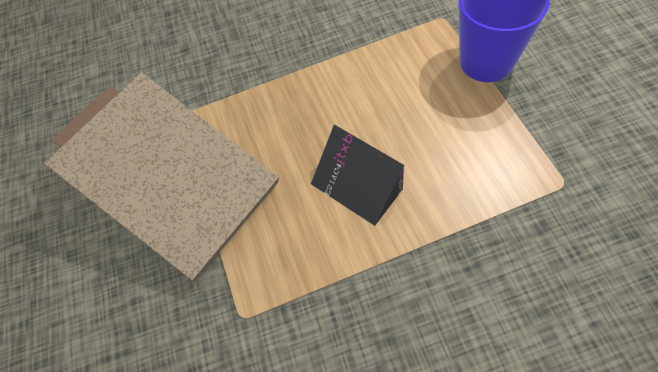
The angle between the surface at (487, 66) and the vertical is 8°.
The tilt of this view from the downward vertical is 28°.
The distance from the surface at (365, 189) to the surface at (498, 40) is 20.6 centimetres.
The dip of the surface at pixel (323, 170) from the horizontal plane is 46°.
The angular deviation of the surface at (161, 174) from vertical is 71°.
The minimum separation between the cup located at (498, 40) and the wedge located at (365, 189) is 16.2 centimetres.
